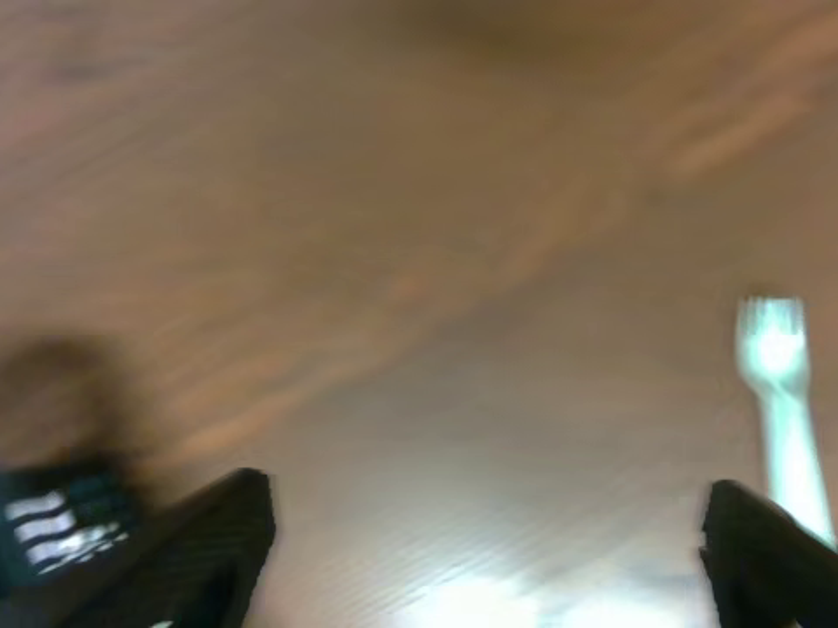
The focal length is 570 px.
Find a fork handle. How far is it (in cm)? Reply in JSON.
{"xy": [796, 487], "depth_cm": 32.8}
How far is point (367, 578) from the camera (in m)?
0.343
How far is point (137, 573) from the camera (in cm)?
6.4
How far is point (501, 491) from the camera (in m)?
0.338
